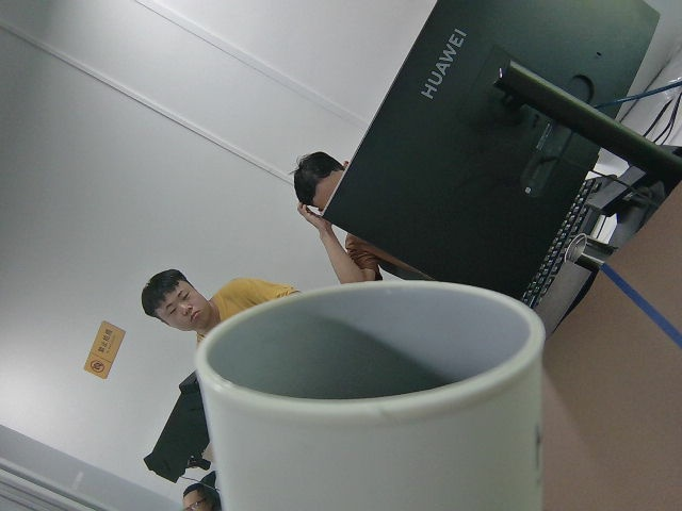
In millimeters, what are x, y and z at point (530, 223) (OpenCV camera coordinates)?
(275, -45, 715)

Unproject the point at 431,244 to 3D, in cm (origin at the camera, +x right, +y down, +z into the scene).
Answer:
(12.7, -1.3, 69.7)

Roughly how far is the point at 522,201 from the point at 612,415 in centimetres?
32.1

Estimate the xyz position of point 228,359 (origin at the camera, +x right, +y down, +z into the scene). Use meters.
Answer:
(-0.037, 0.035, 0.162)

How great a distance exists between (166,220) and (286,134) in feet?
2.616

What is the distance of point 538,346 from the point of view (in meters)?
0.131

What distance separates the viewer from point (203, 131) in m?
2.474

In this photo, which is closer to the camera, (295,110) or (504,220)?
(504,220)

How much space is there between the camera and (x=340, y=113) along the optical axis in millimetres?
2438

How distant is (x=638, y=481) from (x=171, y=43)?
8.235ft

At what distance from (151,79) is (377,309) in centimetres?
256.7

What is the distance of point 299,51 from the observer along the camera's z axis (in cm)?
235.3

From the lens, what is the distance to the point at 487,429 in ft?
0.374

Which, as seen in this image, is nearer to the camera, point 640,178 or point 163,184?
point 640,178

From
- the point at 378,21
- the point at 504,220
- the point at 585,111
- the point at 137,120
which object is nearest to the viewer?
the point at 585,111

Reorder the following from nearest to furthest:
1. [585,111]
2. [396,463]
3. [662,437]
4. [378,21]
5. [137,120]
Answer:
1. [396,463]
2. [662,437]
3. [585,111]
4. [378,21]
5. [137,120]

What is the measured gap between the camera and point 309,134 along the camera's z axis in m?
2.476

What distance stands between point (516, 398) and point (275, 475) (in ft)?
0.199

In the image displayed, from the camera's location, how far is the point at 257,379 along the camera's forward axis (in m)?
0.172

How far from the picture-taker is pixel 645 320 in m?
0.520

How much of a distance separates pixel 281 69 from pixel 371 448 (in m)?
2.474

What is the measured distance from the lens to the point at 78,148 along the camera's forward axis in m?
2.518

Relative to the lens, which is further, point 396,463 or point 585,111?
point 585,111
